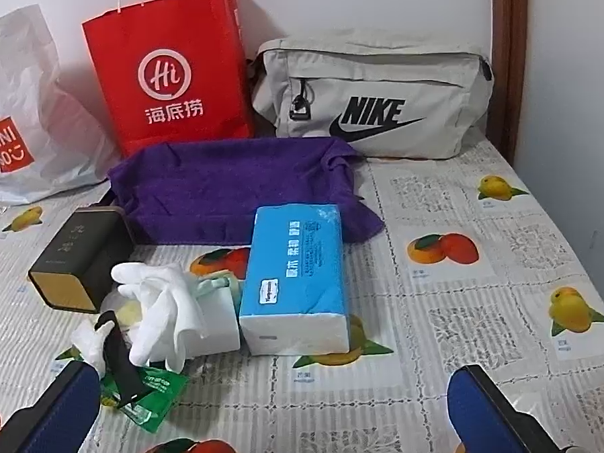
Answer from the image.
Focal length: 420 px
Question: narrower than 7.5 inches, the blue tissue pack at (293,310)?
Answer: Yes.

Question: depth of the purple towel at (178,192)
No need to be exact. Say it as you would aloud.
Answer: Twenty-three inches.

